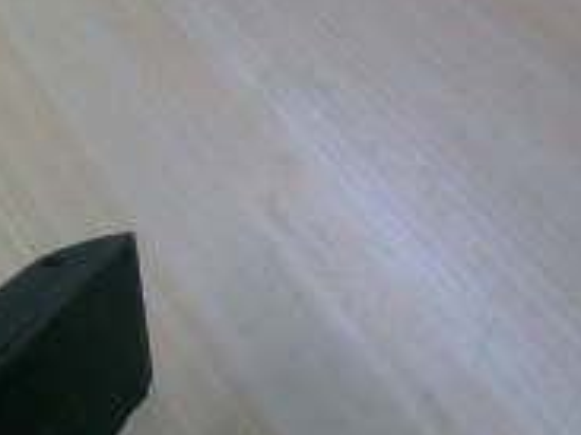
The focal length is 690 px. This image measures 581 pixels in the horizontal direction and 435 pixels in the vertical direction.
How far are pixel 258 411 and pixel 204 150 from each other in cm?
5.2

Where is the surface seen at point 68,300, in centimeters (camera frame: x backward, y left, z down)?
(-7.6, 2.2, 0.9)

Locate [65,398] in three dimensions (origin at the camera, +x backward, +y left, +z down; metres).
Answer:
(-0.075, 0.022, 0.018)

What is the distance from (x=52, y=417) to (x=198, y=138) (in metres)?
0.075

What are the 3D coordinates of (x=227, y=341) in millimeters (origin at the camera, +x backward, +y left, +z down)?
(-117, 10, 20)

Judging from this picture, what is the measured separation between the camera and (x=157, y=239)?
12.9 centimetres

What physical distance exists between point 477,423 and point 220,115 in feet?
0.252

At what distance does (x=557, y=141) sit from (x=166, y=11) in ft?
0.293

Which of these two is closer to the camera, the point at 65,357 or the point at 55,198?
the point at 65,357

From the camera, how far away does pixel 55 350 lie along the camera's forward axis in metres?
0.073

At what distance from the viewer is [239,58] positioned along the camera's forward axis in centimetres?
14.7

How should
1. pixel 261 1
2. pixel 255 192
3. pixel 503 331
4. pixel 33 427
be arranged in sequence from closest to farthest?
pixel 33 427
pixel 503 331
pixel 255 192
pixel 261 1

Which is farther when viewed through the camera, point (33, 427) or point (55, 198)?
point (55, 198)

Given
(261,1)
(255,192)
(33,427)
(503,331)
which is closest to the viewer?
(33,427)

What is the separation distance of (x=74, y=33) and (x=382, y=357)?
0.100 meters

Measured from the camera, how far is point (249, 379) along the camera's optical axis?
113 millimetres

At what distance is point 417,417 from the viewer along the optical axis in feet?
0.343

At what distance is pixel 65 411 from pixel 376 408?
49 mm

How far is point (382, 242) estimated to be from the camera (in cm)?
12.0

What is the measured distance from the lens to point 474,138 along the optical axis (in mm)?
126

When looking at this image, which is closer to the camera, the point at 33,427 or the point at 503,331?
the point at 33,427

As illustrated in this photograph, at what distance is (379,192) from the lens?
0.125 meters

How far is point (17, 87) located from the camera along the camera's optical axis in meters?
0.155
